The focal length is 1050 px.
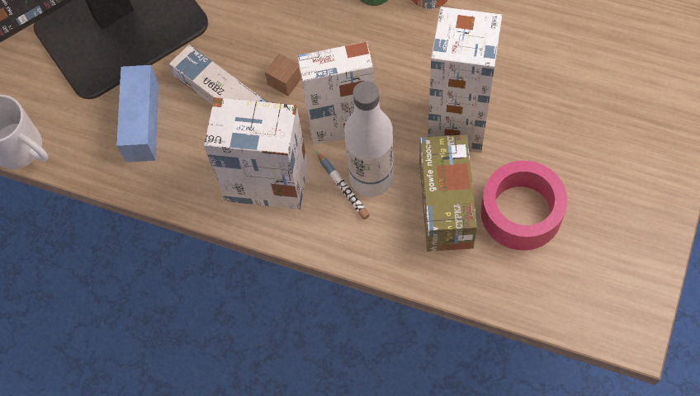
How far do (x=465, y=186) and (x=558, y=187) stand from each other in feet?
0.406

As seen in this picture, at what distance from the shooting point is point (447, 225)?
1318mm

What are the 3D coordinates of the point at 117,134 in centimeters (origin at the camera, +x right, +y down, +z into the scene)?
(-31.3, -8.5, 141.9)

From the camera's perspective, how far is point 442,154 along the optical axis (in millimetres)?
1359

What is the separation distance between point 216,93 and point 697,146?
660 millimetres

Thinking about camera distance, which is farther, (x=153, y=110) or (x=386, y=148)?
(x=153, y=110)

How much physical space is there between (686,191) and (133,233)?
117.1 cm

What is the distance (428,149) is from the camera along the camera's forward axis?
1363mm

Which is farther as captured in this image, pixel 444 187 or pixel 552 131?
pixel 552 131

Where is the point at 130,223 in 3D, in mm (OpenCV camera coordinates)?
(-451, 53, 2166)

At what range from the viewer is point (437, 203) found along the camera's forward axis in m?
1.331

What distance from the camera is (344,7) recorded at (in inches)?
60.85

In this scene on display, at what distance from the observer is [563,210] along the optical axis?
1.348m

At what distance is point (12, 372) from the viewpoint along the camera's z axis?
2049 millimetres

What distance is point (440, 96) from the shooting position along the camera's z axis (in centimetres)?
131.8

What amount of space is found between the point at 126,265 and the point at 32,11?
2.689 feet

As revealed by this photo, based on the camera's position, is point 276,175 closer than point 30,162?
Yes

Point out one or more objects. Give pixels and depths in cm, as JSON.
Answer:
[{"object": "cube", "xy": [283, 74], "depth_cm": 146.3}, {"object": "marker", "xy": [343, 186], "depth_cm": 141.6}, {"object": "block", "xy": [138, 114], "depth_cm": 143.1}, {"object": "box", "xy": [447, 193], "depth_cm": 133.6}]
